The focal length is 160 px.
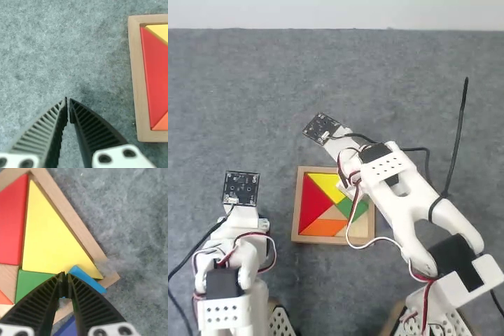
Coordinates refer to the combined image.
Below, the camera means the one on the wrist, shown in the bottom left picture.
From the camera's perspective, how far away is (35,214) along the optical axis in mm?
117

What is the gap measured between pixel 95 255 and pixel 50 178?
0.069m

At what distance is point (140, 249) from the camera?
0.147 meters

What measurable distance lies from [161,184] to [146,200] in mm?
17

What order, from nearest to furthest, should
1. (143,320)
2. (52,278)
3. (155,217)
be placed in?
(52,278)
(155,217)
(143,320)

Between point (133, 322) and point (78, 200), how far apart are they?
0.131m

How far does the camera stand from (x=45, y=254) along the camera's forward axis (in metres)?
0.125

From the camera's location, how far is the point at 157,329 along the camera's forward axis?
17.3 cm

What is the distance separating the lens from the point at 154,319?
0.170 m

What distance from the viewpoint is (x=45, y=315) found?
0.277 feet

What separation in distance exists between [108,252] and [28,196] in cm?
8.0

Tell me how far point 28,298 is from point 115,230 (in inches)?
3.50

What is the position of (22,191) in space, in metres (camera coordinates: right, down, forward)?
(-0.044, -0.044, 0.112)

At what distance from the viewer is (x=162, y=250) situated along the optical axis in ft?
0.494

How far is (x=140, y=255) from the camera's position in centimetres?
14.9

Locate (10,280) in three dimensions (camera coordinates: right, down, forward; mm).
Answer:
(-59, 23, 125)

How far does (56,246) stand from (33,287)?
0.039 meters

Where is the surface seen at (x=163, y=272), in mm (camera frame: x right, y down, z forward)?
(74, 19, 157)

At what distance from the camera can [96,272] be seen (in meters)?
0.137

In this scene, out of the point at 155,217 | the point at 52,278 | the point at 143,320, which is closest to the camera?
the point at 52,278

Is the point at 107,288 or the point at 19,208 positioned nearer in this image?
the point at 19,208

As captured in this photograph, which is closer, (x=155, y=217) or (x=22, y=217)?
(x=22, y=217)
